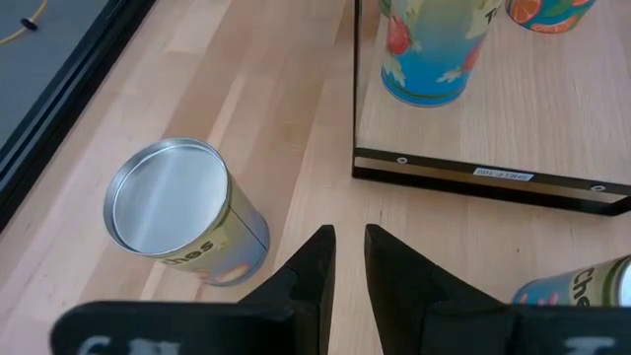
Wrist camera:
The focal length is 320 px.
Report the depth value at the surface at (22, 333).

23.2 centimeters

Report the depth value at the surface at (217, 144).

29.6 centimeters

Report the depth value at the surface at (120, 258).

25.3 centimeters

Report the depth value at the surface at (168, 39).

36.7 centimeters

Report the depth value at the surface at (397, 122).

23.7 centimeters

Report the depth value at the surface at (56, 151).

30.6 centimeters

Kindly provide the distance between the surface at (56, 151) and the surface at (22, 333).

16.3 centimeters

Measure the straight-line distance from the surface at (168, 39) to the surface at (217, 144).

16.8 centimeters

